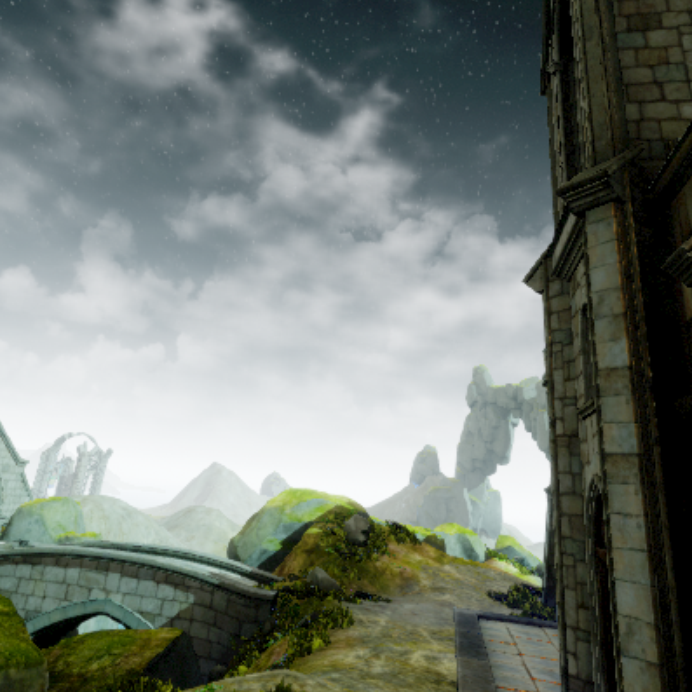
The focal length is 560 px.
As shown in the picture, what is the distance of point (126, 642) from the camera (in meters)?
11.5

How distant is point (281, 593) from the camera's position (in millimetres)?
20124

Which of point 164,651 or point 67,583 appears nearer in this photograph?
point 164,651

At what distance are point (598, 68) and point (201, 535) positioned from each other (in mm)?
68117

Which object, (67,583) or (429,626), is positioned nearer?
(429,626)

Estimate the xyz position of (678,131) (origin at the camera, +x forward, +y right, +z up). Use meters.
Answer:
(9.57, 5.86, 3.85)

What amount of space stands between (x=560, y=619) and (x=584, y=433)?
3.45 metres

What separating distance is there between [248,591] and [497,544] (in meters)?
32.4

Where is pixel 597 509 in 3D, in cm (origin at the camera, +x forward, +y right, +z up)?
(1060, 443, -277)

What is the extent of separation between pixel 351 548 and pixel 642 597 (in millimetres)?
17305

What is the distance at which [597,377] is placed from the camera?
8.88 meters

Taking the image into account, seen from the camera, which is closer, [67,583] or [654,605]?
[654,605]

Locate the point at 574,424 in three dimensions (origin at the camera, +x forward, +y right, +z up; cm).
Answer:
(1184, 461, -145)

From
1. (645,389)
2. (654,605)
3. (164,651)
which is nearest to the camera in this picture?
(654,605)

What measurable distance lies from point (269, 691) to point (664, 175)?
33.3 ft

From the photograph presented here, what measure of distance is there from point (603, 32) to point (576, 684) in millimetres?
12012

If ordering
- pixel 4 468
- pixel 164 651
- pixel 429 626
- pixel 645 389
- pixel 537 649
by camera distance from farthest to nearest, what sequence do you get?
pixel 4 468, pixel 429 626, pixel 537 649, pixel 164 651, pixel 645 389

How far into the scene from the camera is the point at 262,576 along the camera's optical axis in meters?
22.9

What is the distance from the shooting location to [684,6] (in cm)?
1017

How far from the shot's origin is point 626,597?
792 cm

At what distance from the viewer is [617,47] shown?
33.3 feet

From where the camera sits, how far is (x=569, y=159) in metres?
13.0

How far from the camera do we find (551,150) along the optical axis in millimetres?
13639
